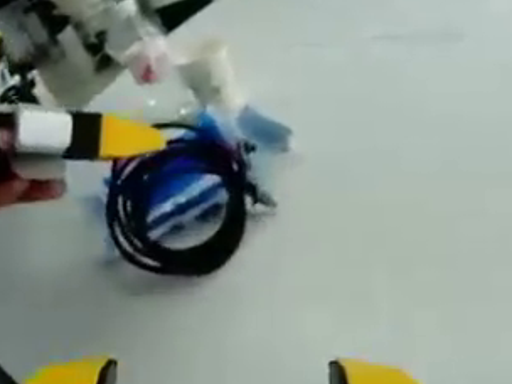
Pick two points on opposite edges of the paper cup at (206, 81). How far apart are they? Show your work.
True span ~ 5.3 cm
Opposite edges: (189, 88), (232, 73)
Span in the image = sqrt((232 - 189)**2 + (88 - 73)**2) = 46 px
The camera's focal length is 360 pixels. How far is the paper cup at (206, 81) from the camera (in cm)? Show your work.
Depth = focal length * true span / span in the image = 360 * 5.3 / 46 = 41.5 cm
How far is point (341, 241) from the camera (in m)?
0.234
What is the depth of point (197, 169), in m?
0.316
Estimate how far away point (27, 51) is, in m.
3.984
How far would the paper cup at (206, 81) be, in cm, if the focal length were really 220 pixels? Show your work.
Depth = focal length * true span / span in the image = 220 * 5.3 / 46 = 25.3 cm
